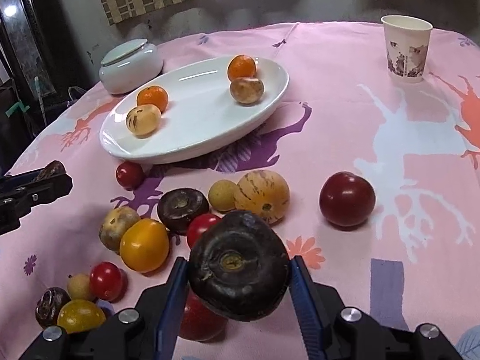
For my lab report, what is the width of the dark purple-black fruit near x=238, y=264 in mm? 42 millimeters
From where this photo was taken, how far away is the white oval plate in mm? 330 millimeters
Can you tell me which is farther away, the paper cup or the white jar? the white jar
